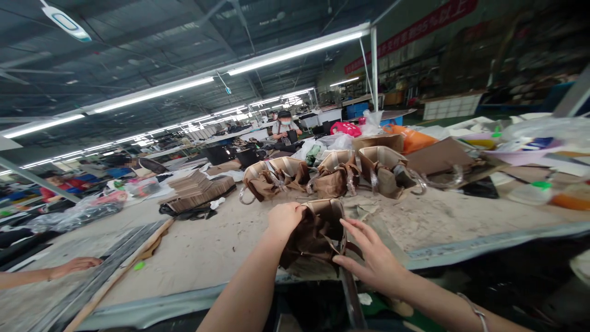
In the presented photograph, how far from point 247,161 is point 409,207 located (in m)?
1.199

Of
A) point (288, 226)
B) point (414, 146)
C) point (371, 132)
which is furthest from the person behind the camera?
point (371, 132)

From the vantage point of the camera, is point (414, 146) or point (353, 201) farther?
point (414, 146)

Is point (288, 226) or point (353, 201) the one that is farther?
point (353, 201)

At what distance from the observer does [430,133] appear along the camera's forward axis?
0.949 metres

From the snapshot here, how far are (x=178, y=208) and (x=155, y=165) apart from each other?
1900 mm

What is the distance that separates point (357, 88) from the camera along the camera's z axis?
763.3 cm

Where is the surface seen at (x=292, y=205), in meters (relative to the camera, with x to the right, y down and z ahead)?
(0.003, 0.117, 0.359)

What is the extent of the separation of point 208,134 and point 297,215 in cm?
746.0

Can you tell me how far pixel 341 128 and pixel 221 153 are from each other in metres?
1.183

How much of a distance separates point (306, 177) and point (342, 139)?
1.401ft

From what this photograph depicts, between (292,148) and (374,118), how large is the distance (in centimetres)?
94.9

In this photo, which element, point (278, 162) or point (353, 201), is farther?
point (278, 162)

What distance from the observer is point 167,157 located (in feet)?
20.990

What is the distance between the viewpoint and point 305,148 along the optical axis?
0.912 metres

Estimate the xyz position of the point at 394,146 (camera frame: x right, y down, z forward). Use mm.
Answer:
(670, -205, 924)

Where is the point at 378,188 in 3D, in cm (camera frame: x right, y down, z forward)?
(32.6, 8.8, 53.0)

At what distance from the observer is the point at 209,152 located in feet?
4.300

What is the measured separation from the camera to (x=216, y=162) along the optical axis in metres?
1.387

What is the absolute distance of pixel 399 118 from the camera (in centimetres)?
208.1

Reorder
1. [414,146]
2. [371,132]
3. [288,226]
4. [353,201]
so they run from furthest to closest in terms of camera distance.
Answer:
1. [371,132]
2. [414,146]
3. [353,201]
4. [288,226]

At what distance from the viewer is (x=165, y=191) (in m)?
1.434

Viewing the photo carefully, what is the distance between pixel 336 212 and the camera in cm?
42.4
